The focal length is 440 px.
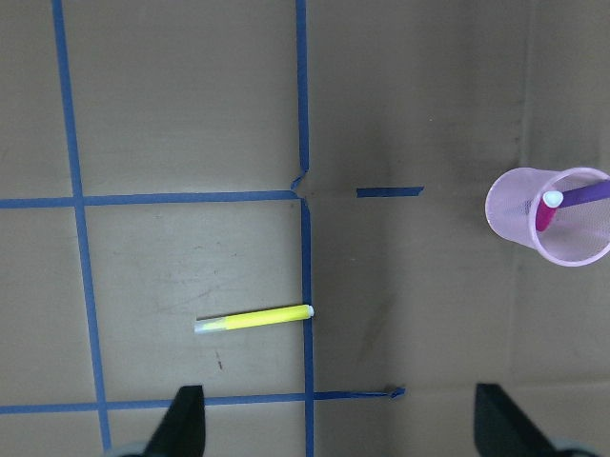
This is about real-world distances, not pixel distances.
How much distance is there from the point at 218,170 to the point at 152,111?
0.291 feet

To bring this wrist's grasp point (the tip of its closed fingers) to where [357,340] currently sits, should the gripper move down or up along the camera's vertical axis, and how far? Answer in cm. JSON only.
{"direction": "down", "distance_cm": 7.1}

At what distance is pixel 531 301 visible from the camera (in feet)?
1.676

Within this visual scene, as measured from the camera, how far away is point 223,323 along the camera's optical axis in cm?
49.0

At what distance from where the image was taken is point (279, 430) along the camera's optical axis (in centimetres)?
52.3

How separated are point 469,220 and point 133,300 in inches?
15.02

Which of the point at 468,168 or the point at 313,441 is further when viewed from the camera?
the point at 313,441

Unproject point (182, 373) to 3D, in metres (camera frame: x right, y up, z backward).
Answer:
(-0.145, -0.167, -0.504)

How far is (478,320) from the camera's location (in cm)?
51.2

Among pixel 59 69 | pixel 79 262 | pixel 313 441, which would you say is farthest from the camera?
pixel 313 441

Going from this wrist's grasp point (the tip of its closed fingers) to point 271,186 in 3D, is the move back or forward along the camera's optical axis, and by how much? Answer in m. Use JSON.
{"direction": "forward", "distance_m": 0.312}

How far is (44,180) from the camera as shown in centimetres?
45.8

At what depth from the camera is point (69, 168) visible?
458 millimetres

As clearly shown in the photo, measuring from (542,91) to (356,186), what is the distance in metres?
0.222

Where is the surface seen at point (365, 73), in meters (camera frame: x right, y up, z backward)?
(0.058, 0.160, -0.457)

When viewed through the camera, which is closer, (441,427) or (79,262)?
(79,262)

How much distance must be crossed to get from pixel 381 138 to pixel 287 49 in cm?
13.3

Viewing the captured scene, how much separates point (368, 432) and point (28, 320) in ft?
1.345

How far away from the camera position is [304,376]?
512 mm

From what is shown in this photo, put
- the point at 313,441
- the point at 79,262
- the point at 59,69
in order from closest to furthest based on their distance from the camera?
the point at 59,69 < the point at 79,262 < the point at 313,441

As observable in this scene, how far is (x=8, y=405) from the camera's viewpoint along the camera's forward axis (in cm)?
50.0

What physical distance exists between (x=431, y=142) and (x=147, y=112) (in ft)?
0.980

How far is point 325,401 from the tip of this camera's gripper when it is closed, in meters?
0.387

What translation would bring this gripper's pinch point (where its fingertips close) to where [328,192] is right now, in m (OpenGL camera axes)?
(0.009, 0.097, -0.316)

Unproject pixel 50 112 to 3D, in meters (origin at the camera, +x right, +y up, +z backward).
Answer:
(-0.263, 0.117, -0.447)

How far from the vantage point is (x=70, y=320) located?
48.6 cm

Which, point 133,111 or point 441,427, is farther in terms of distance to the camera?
point 441,427
